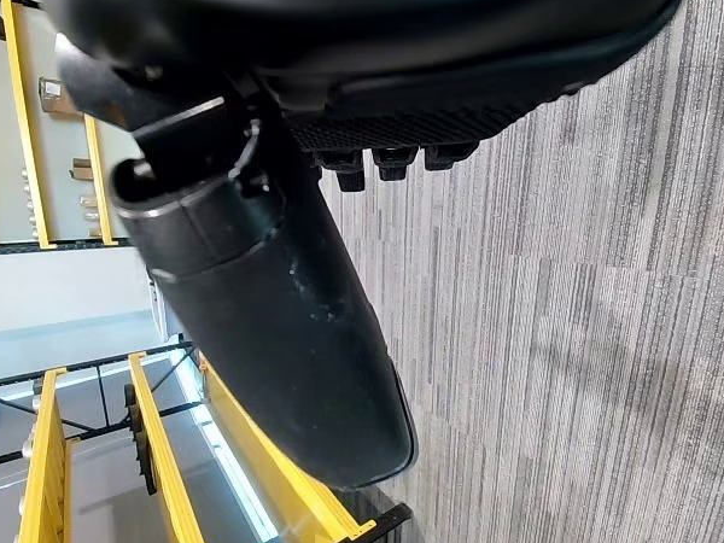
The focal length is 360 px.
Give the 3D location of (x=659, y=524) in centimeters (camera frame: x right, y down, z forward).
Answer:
(46.8, 39.8, 57.3)

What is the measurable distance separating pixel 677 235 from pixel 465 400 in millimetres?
546

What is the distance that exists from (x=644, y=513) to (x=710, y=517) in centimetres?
9.2

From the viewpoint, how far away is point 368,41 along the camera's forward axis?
0.050 m

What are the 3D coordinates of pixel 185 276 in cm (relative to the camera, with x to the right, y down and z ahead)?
(-3.2, 0.1, 6.4)

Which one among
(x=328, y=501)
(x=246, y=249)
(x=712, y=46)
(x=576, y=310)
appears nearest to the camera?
(x=246, y=249)

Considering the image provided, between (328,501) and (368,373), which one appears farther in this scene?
(328,501)

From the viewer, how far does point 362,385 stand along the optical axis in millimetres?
82

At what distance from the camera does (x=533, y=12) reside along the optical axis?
47mm

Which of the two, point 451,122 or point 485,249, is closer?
point 451,122

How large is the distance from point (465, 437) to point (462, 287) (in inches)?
14.53

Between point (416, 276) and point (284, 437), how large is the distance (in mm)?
933

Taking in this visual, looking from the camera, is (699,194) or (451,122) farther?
(699,194)

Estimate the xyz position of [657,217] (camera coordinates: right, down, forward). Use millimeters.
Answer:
(428, -78, 541)

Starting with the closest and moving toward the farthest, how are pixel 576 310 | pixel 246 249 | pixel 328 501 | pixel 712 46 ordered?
1. pixel 246 249
2. pixel 712 46
3. pixel 576 310
4. pixel 328 501

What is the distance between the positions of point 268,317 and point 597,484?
814 mm

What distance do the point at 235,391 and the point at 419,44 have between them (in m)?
0.072

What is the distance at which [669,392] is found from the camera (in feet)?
1.806

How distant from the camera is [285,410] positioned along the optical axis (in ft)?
0.256

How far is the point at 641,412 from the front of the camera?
1.915ft

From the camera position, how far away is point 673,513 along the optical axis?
55.6cm

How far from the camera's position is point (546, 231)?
0.682 meters

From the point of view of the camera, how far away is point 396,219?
106.4 centimetres
